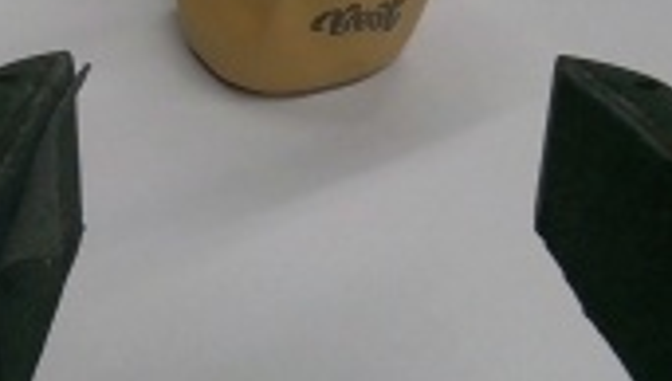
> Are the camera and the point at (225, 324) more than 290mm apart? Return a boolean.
False
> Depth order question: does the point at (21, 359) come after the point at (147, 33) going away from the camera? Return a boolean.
False
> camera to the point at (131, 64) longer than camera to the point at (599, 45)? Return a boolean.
False
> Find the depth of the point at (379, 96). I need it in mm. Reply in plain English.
The point at (379, 96) sits 289mm from the camera.
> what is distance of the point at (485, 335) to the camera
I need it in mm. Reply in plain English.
Looking through the camera, the point at (485, 335) is about 235mm away.
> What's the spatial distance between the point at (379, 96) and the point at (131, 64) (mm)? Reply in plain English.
The 3D distance between the point at (379, 96) and the point at (131, 64) comes to 83mm.
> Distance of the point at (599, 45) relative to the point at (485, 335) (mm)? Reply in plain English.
Between the point at (485, 335) and the point at (599, 45), the distance is 154mm.
